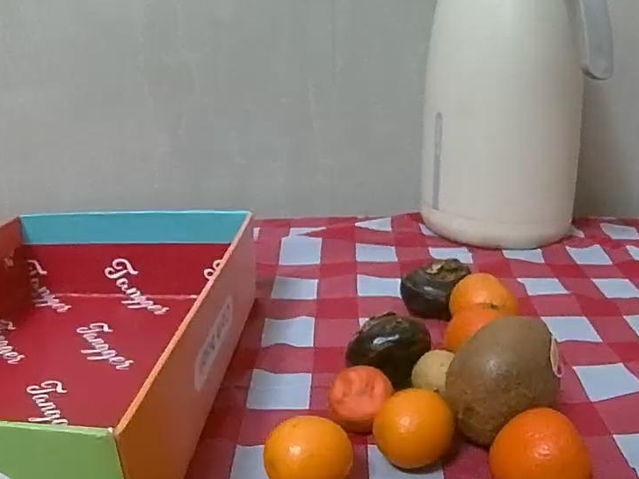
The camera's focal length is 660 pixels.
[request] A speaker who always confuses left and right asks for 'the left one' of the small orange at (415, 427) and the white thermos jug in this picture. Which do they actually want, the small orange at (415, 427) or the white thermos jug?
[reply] the white thermos jug
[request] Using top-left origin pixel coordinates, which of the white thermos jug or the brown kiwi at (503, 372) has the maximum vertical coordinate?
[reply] the brown kiwi
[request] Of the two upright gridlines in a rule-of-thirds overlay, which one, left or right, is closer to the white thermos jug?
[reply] right
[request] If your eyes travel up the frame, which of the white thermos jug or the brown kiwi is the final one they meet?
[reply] the white thermos jug
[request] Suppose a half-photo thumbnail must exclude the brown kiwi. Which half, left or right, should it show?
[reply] left
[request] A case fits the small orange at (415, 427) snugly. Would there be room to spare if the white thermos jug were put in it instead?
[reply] no
